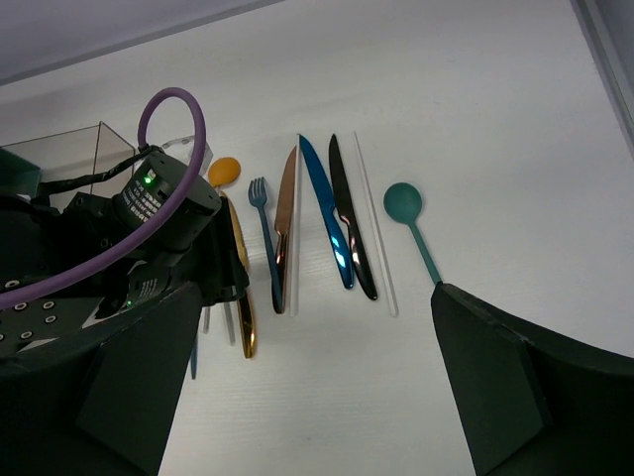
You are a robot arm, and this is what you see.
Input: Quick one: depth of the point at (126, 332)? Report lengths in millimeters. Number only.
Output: 94
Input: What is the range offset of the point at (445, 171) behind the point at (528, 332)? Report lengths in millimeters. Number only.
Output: 357
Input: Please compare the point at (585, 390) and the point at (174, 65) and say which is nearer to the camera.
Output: point at (585, 390)
